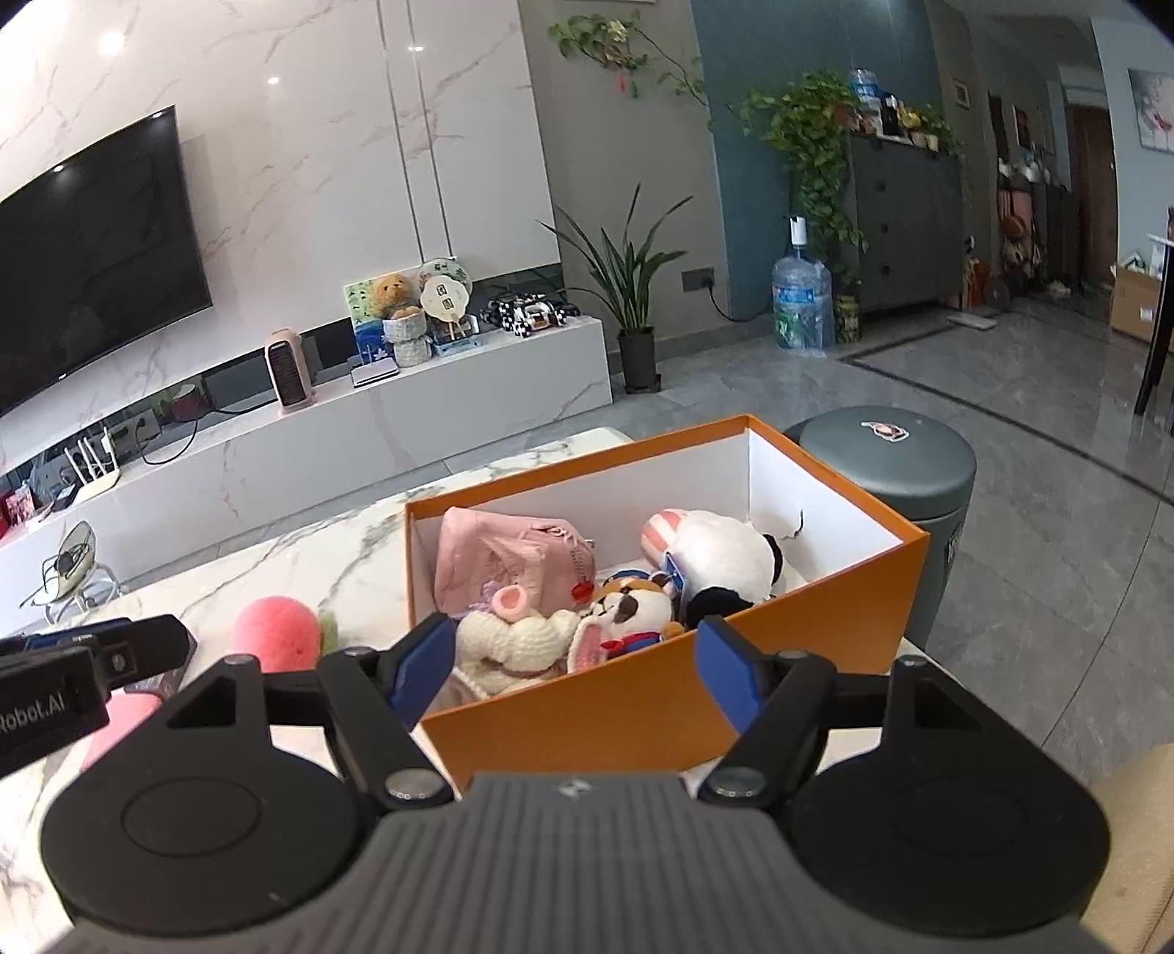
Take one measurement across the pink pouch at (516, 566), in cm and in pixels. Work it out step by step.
Real size ~ 12.2 cm
Edges: (437, 559), (594, 574)
Size in pixels = sqrt((594 - 437)**2 + (574 - 559)**2) = 158 px
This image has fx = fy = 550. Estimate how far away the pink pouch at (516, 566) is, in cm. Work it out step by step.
Distance from the camera = focal length * real size / size in pixels = 550 * 12.2 / 158 = 42.5 cm
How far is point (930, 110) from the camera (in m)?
2.078
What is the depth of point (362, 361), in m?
1.729
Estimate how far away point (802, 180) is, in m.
2.058
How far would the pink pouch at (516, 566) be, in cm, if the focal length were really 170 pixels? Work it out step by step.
Distance from the camera = focal length * real size / size in pixels = 170 * 12.2 / 158 = 13.1 cm
